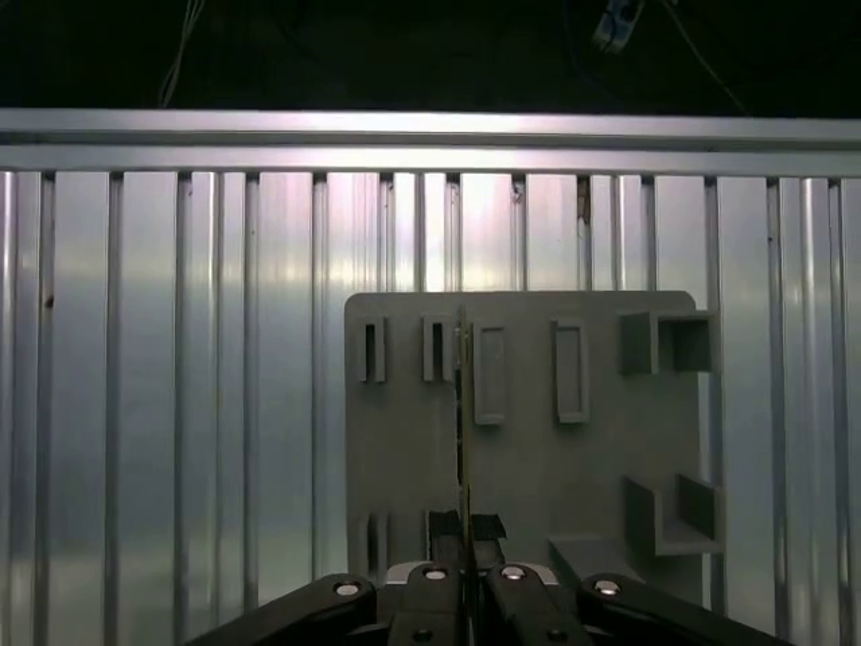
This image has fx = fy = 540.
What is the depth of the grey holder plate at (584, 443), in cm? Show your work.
Actual size ≈ 20.5 cm
Edges: (347, 446), (698, 446)
Size in the image = 698 - 347 = 351 px
Depth = focal length * actual size / size in the image = 540 * 20.5 / 351 = 31.5 cm
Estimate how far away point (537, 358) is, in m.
0.308
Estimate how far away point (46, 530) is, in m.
0.303
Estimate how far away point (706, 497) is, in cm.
27.9
